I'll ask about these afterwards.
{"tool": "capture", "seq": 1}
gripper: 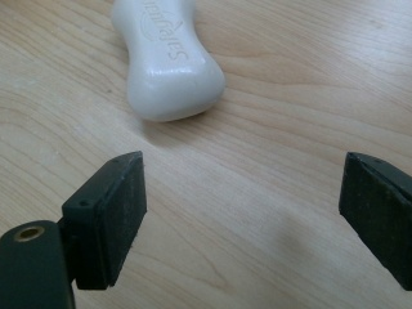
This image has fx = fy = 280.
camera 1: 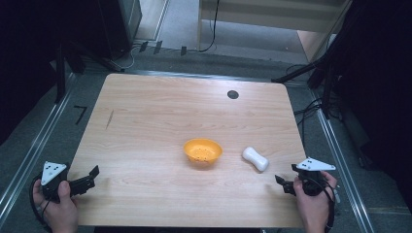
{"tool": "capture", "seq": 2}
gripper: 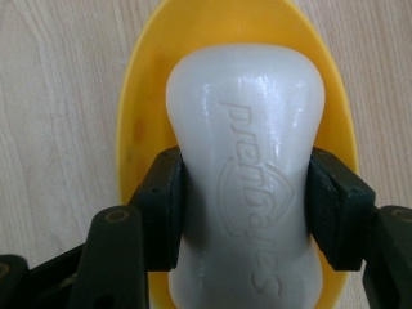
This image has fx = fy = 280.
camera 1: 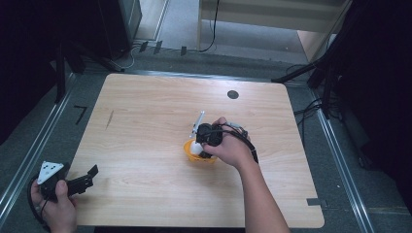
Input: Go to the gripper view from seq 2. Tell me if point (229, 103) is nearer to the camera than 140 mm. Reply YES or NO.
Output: YES
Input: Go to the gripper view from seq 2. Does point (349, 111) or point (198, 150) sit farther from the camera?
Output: point (349, 111)
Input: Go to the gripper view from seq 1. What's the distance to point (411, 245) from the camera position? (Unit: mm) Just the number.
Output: 66
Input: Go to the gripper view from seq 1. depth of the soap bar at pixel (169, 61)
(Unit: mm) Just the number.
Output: 137
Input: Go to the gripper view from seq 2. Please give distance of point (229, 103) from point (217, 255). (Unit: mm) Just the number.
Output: 38
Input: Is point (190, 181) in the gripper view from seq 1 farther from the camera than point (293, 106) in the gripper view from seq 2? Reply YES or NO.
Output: YES
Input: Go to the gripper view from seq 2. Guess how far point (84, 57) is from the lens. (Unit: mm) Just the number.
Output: 144
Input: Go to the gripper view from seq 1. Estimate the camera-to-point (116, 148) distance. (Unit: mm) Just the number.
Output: 152
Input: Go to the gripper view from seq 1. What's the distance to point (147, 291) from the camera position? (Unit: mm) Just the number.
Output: 122
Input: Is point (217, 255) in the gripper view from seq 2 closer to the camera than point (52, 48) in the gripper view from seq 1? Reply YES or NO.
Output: YES
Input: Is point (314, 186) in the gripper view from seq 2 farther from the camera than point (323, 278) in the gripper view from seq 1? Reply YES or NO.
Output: NO
